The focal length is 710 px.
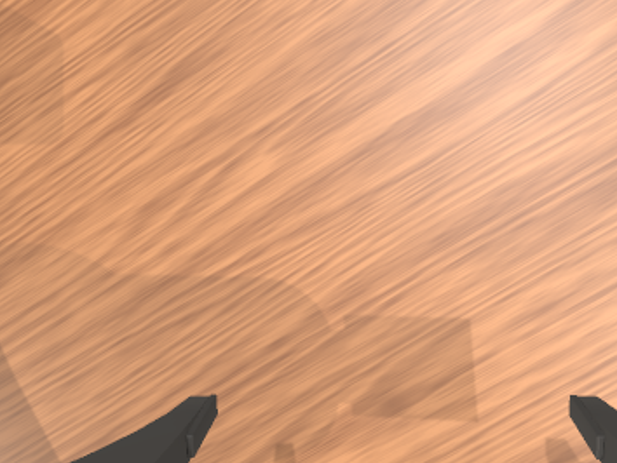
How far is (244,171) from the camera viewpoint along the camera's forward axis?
0.266 metres

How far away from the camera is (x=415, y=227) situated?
248 millimetres

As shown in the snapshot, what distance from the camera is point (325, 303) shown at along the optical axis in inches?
10.04

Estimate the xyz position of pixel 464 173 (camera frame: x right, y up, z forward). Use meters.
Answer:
(0.054, 0.020, 0.245)

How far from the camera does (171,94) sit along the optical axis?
275 millimetres

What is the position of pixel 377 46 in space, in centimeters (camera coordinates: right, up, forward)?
(2.5, 6.6, 25.5)

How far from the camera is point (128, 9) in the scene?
0.282m

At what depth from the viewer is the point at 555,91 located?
23.8 cm

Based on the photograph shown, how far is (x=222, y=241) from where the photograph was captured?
0.874 feet

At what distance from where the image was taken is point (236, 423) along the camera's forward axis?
261mm

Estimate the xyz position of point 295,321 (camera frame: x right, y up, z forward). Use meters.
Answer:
(-0.005, -0.033, 0.257)

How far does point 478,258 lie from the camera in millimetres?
242
